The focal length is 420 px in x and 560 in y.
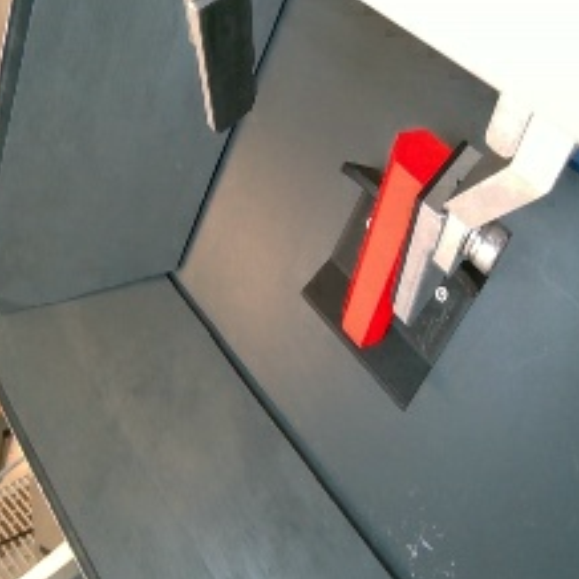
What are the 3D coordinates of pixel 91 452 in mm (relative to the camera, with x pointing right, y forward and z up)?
(-209, 442, -130)

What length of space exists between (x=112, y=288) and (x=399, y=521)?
1.252 ft

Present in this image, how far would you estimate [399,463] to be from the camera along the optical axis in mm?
392

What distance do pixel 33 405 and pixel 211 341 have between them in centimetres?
20.2

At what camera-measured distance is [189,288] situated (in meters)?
0.504

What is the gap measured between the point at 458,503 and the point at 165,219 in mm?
372

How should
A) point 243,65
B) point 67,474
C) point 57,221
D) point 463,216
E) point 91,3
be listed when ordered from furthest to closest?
1. point 57,221
2. point 67,474
3. point 91,3
4. point 243,65
5. point 463,216

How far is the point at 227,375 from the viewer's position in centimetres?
46.8

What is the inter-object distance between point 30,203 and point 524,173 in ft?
1.629

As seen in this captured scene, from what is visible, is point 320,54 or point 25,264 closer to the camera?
point 320,54

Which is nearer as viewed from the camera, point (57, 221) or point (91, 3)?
point (91, 3)

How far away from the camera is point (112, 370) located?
0.473 m

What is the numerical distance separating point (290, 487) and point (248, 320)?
0.140 meters

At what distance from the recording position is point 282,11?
404 millimetres

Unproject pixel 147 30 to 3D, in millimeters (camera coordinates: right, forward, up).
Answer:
(-137, 392, 188)

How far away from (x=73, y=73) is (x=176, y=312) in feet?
0.718

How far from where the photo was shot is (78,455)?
442mm

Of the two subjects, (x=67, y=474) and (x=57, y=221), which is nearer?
(x=67, y=474)

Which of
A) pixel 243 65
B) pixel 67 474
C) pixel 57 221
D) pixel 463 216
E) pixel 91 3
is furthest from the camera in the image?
pixel 57 221

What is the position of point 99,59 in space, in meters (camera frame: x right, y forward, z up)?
(-0.186, 0.399, 0.169)

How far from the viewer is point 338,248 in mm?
394

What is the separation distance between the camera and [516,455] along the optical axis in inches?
13.42

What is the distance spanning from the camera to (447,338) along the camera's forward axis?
35.2 centimetres
